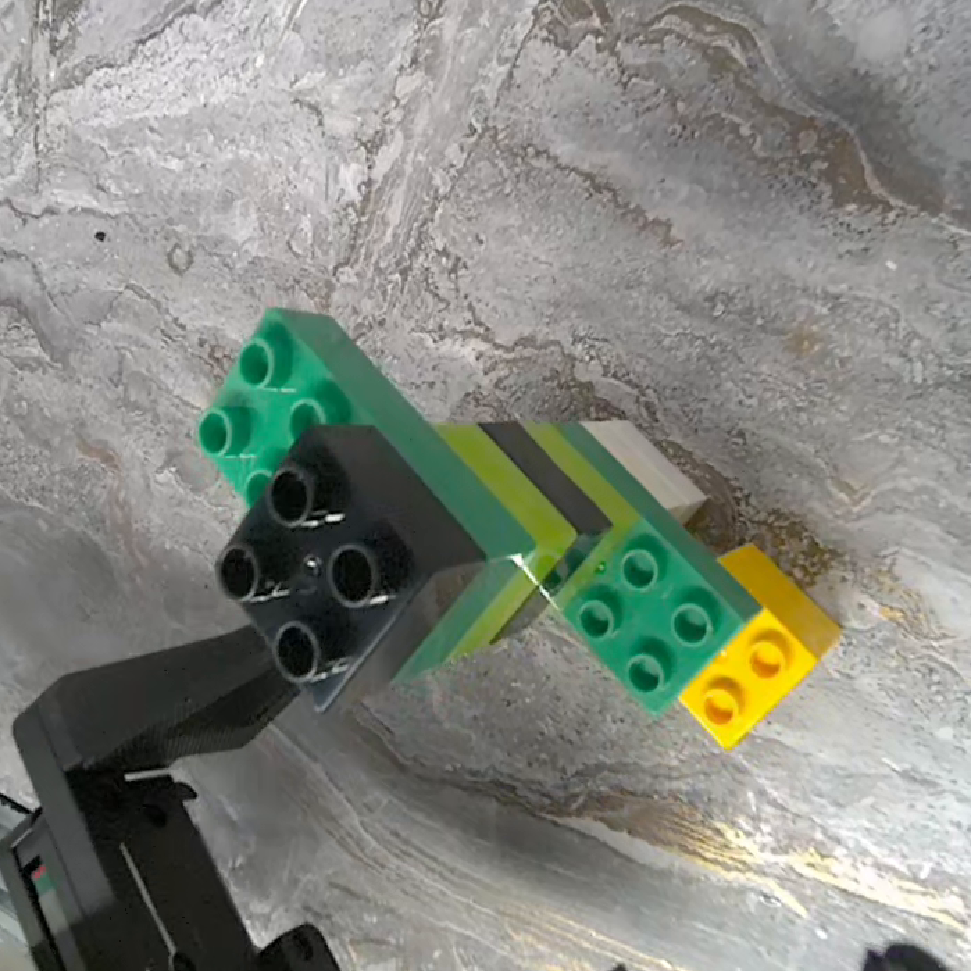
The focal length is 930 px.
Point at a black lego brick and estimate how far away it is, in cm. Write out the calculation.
Location: (350, 557)
Endpoints: (263, 635), (425, 484)
Apparent size = √((425 − 263)² + (635 − 484)²) = 221 px
Physical size ≈ 3.5 cm
Depth = focal length × physical size / apparent size = 930 × 3.5 / 221 = 14.7 cm
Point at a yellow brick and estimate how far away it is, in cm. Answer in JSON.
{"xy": [777, 650], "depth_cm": 21.1}
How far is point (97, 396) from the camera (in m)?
0.40
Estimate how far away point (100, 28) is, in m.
0.39
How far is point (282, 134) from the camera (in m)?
0.34
